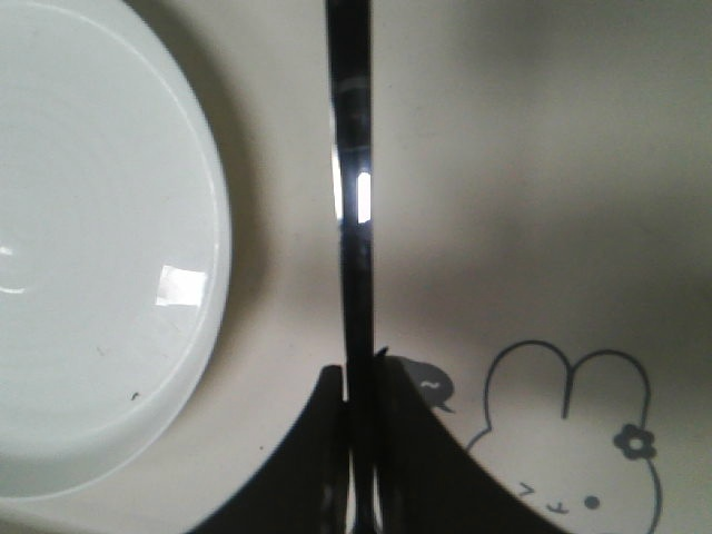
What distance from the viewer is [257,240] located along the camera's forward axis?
0.604 ft

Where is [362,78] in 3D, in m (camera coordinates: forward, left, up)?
(0.101, -0.002, 0.032)

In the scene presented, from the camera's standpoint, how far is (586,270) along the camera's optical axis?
0.548 feet

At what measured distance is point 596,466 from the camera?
6.70 inches

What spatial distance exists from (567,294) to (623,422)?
0.04 meters

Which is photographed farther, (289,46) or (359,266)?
(289,46)

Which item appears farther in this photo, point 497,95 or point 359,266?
point 497,95

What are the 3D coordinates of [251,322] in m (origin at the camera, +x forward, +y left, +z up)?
(0.189, 0.035, -0.023)

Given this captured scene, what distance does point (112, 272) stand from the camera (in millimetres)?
195

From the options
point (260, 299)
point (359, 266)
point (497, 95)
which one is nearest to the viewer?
point (359, 266)

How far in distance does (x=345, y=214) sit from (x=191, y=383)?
0.10m

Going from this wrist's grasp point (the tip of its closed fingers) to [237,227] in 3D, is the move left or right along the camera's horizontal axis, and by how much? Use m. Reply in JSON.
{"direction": "left", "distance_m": 0.042}

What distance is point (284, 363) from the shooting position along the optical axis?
0.617ft

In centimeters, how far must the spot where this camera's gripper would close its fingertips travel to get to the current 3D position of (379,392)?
1.9

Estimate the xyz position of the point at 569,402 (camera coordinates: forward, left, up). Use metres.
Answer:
(0.171, -0.067, -0.046)

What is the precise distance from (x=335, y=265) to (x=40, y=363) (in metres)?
0.12

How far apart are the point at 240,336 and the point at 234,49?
9.5cm

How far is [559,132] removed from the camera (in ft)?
0.54

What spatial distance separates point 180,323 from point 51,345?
0.174ft

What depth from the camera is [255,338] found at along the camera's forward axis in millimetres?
189

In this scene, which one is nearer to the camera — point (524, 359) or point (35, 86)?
point (524, 359)

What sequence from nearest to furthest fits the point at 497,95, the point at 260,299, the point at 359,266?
the point at 359,266 → the point at 497,95 → the point at 260,299

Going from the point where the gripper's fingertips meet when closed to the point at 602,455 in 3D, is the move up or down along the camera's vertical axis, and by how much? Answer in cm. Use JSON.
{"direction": "down", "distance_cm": 3.0}

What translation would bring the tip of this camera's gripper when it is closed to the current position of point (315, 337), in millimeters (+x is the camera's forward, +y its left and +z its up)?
(68, 15, 4)

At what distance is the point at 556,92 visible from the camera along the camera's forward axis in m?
0.16

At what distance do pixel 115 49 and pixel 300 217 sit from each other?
0.08 m

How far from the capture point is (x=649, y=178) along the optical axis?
161 mm
